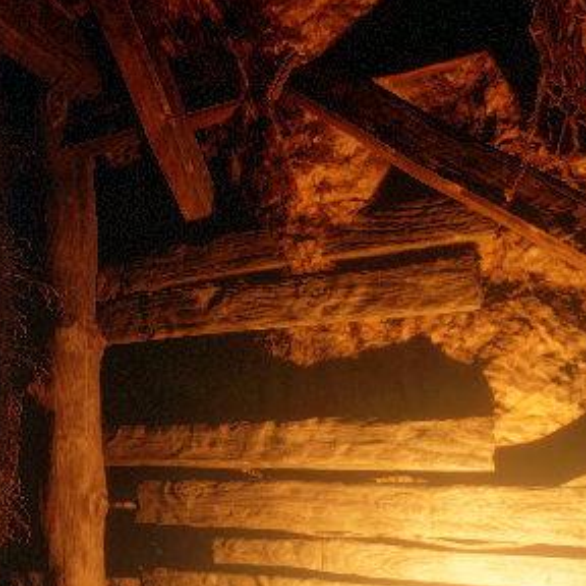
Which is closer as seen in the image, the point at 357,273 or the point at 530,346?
the point at 530,346

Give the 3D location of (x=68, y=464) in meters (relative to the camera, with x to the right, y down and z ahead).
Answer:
(-1.19, 0.91, 3.22)

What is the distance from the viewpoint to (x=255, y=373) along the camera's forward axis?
3566 mm

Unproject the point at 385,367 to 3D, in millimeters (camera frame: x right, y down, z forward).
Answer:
(432, 384, 3320)

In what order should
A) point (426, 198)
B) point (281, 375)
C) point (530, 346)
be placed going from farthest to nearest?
1. point (281, 375)
2. point (426, 198)
3. point (530, 346)

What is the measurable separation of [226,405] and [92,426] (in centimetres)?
78

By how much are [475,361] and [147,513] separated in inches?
72.4

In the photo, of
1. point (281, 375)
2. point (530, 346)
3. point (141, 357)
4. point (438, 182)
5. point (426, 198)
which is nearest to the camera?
point (438, 182)

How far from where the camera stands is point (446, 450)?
118 inches

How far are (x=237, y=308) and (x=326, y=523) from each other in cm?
117

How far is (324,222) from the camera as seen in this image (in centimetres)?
330

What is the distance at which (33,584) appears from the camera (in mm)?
4009

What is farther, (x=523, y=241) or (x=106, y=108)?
(x=106, y=108)

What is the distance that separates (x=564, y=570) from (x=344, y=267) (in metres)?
1.63

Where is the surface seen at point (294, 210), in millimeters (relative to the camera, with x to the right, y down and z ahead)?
(-21, -368, 3305)

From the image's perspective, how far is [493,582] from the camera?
2.88 metres

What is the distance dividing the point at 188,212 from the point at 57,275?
771 mm

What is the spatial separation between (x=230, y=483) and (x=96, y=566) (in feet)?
2.93

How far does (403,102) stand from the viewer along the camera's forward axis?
288cm

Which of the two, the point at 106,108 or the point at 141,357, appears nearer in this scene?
the point at 106,108

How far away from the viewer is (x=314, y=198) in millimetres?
3279

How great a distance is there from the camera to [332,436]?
10.4 feet

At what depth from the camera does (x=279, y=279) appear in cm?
336
